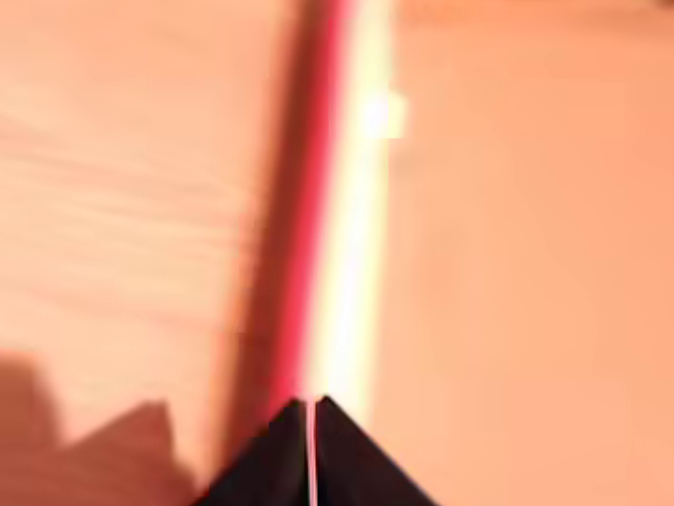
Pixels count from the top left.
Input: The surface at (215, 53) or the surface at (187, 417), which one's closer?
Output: the surface at (187, 417)
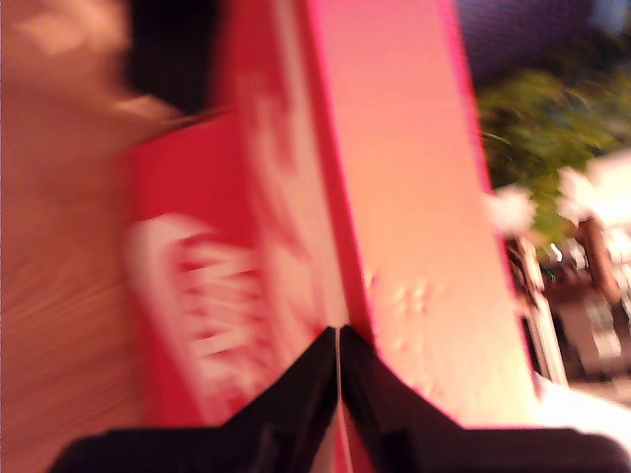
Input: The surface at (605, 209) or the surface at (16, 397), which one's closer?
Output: the surface at (16, 397)
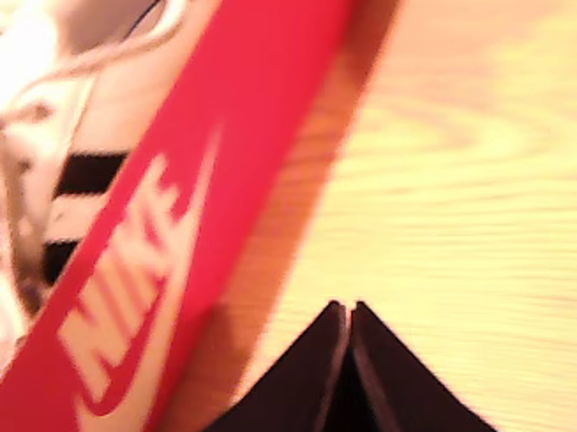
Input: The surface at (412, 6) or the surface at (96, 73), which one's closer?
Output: the surface at (96, 73)
